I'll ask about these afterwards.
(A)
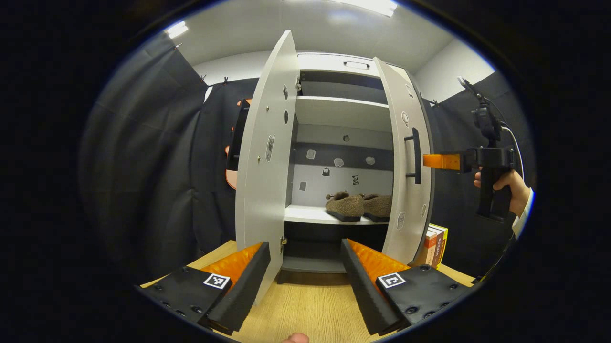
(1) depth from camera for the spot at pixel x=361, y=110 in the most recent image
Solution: Close to 21.5 inches.
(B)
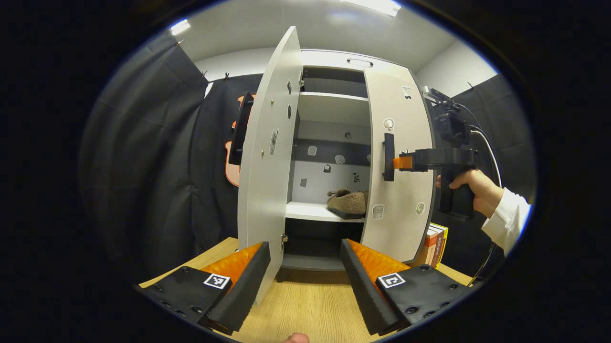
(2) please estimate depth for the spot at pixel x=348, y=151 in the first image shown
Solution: 29.2 inches or so.
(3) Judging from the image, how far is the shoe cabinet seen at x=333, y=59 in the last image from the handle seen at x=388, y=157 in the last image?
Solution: Just about 21.2 inches.
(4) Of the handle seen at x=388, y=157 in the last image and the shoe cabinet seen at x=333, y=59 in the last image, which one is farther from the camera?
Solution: The shoe cabinet is deeper.
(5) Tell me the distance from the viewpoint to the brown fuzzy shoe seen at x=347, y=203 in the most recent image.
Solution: The depth is 17.0 inches.
